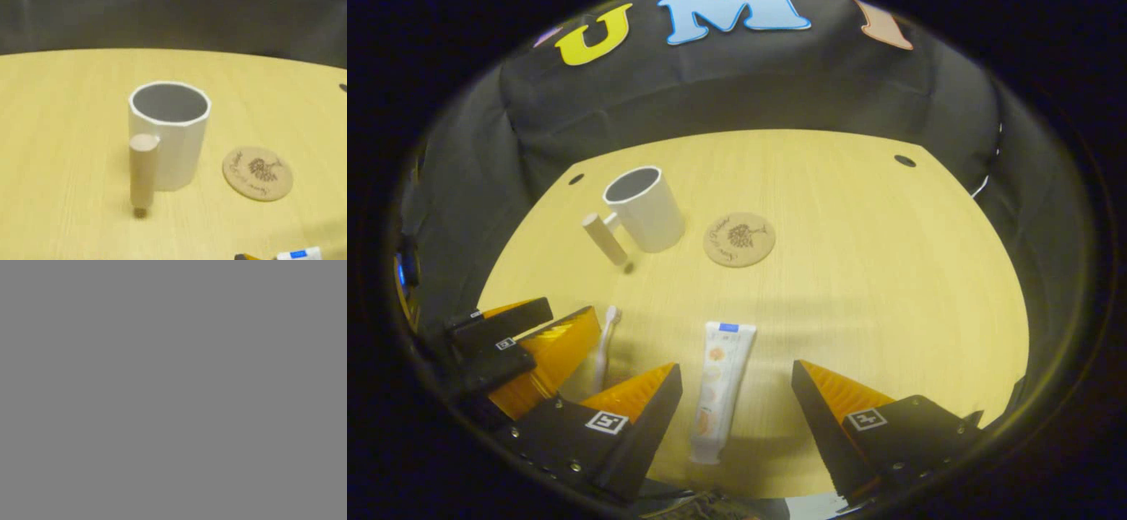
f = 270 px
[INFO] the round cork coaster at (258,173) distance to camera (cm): 30.5
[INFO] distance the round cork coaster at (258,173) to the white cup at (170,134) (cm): 14.2
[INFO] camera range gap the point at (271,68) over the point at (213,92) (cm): 11.8
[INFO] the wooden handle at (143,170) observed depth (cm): 20.3
